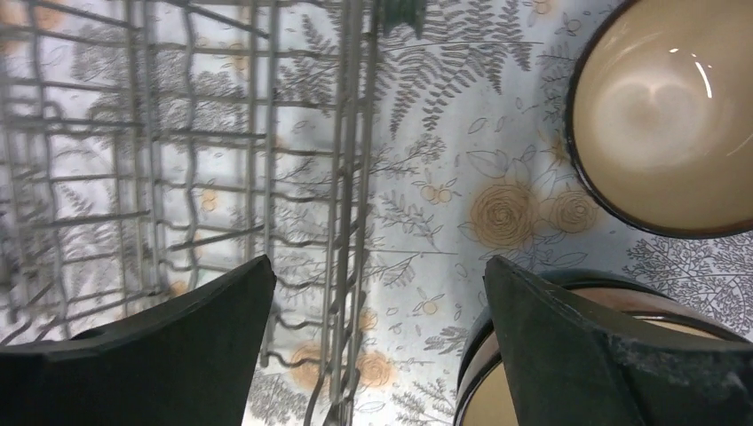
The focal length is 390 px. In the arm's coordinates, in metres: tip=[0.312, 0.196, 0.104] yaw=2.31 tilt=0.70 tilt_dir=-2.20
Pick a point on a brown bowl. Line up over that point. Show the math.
Brown bowl: at (660, 124)
Spot straight below the gripper: (406, 217)
Gap right in the picture: about 0.138 m
Gap up in the picture: about 0.056 m
Picture right, in the arm's axes = (cos(yaw), sin(yaw)) = (cos(2.31), sin(2.31)) = (-0.674, 0.739)
Picture up, in the arm's axes = (-sin(yaw), cos(yaw)) = (-0.739, -0.674)
Move = gap right * picture right + gap up * picture up = 0.138 * (-0.674, 0.739) + 0.056 * (-0.739, -0.674) = (-0.134, 0.064) m
Target = tip + move = (0.312, 0.196) + (-0.134, 0.064) = (0.178, 0.260) m
Distance to move = sqrt((-0.134)^2 + 0.064^2) = 0.148 m
Lined up before the move (within 0.02 m)? 0.148 >= 0.02, so no
